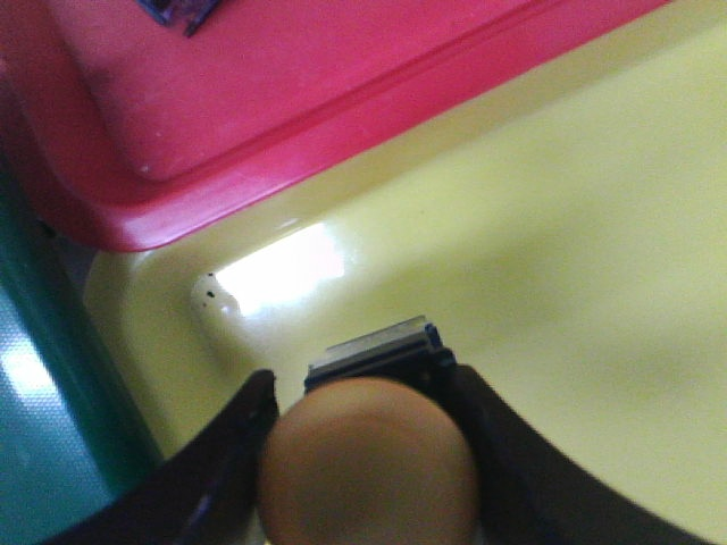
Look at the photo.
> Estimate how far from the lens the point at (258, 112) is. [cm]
20.3 centimetres
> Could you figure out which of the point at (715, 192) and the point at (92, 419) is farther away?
the point at (715, 192)
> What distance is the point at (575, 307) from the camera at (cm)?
20.4 centimetres
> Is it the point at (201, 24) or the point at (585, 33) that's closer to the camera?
the point at (585, 33)
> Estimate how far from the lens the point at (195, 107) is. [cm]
20.3 centimetres
